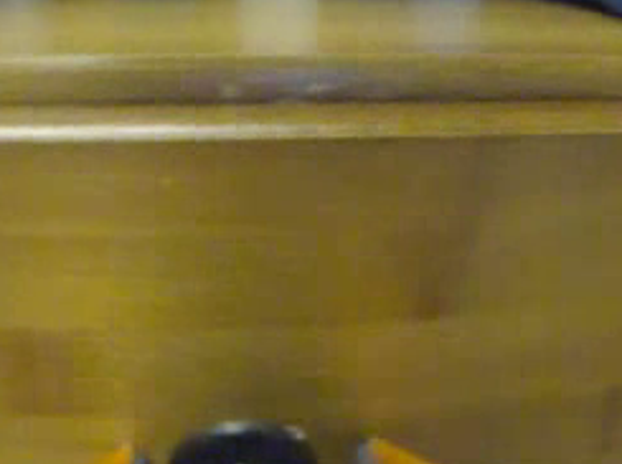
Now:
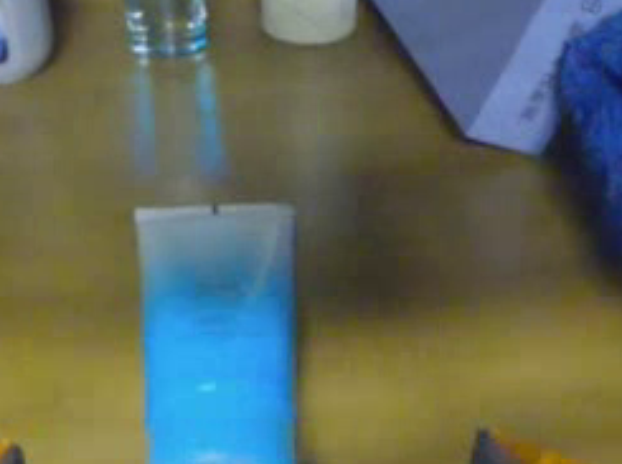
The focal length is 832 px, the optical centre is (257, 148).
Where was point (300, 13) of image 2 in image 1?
out of view
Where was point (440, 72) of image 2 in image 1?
out of view
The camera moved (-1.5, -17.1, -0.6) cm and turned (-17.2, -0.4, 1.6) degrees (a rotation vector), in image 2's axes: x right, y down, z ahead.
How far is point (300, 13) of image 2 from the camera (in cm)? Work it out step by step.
Same point in image 1: out of view, so can't triangulate
Depth by eye ~ 35.8 cm
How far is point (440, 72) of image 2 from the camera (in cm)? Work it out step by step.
Same point in image 1: out of view, so can't triangulate
Depth by eye ~ 30.5 cm
